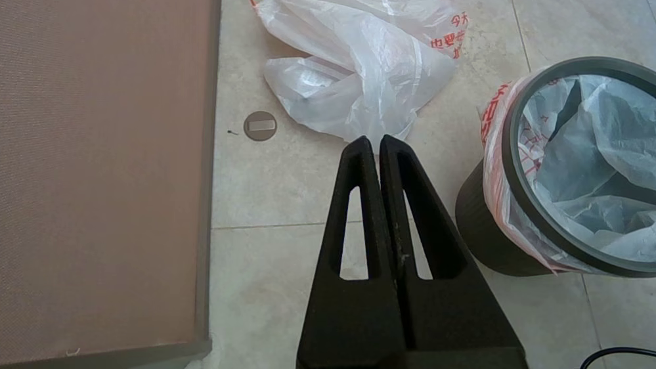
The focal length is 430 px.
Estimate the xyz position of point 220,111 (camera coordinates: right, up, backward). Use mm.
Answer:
(-196, 133, -774)

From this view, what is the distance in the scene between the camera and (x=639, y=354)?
0.682 metres

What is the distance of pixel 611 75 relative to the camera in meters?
0.502

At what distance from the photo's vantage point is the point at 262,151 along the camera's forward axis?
0.753 metres

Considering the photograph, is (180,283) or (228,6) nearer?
(180,283)

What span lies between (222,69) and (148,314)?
1.657 ft

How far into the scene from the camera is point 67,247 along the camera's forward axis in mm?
298

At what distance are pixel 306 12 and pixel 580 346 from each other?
27.83 inches

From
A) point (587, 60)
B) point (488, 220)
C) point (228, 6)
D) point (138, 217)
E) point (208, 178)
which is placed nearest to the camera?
point (138, 217)

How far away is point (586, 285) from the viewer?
709 mm

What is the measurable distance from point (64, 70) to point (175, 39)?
0.970 feet

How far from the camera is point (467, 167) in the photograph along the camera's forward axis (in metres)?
0.756

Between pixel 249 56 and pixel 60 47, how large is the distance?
537mm

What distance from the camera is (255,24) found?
0.835m

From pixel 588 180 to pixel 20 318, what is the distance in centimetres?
62.0

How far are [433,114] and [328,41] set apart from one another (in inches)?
9.72

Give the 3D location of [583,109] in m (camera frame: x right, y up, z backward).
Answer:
(0.322, 0.095, -0.522)

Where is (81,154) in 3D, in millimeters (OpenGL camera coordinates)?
(-186, 23, -321)

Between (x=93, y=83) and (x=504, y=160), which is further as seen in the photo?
(x=504, y=160)

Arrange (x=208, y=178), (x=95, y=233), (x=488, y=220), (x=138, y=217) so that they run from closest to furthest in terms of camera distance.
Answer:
(x=95, y=233) < (x=138, y=217) < (x=488, y=220) < (x=208, y=178)

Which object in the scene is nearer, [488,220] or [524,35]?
[488,220]

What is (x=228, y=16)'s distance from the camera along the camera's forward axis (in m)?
0.839

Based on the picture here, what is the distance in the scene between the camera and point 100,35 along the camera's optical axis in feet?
1.181
